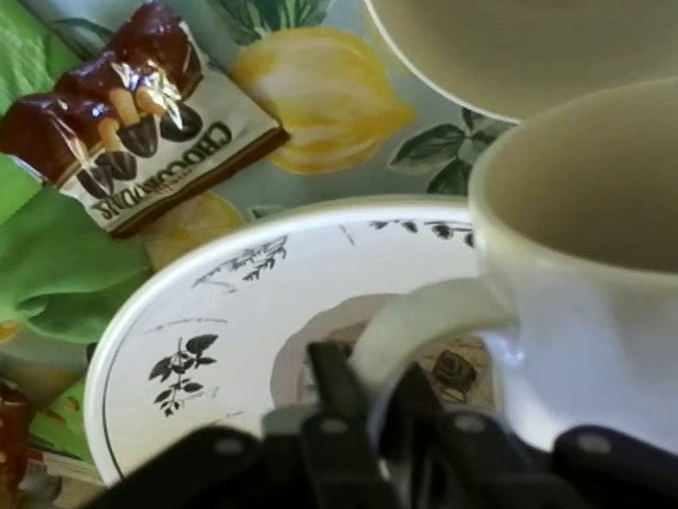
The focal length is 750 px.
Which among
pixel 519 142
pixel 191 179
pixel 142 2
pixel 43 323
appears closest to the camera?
pixel 519 142

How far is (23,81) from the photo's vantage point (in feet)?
1.056

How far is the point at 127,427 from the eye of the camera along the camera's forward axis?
39.3cm

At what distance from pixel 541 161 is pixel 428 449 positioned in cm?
7.9

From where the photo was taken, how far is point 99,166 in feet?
1.086

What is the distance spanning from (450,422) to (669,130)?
0.092 meters

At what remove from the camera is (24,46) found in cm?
31.5

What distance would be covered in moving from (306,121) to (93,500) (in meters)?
0.263

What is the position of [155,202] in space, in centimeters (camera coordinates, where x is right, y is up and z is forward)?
(-8.9, 2.5, 35.3)

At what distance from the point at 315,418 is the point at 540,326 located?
1.80 inches

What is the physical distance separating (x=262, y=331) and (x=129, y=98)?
0.479 feet

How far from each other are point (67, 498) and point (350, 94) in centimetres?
36.5

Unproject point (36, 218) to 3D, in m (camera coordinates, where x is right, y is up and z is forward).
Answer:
(-0.150, 0.018, 0.356)

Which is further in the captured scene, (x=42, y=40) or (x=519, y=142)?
(x=42, y=40)

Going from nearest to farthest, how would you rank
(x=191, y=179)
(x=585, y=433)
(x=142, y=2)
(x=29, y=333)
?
(x=585, y=433)
(x=142, y=2)
(x=191, y=179)
(x=29, y=333)

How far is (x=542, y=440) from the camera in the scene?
15.9 centimetres

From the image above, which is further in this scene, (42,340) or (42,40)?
(42,340)

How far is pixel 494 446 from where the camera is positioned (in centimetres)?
12.1

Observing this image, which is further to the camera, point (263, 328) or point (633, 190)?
point (263, 328)

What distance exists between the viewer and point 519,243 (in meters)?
0.139

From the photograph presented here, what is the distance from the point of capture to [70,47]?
32.7 centimetres

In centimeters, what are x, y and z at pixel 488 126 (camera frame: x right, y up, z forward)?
(6.4, 5.5, 34.3)

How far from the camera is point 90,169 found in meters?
0.331
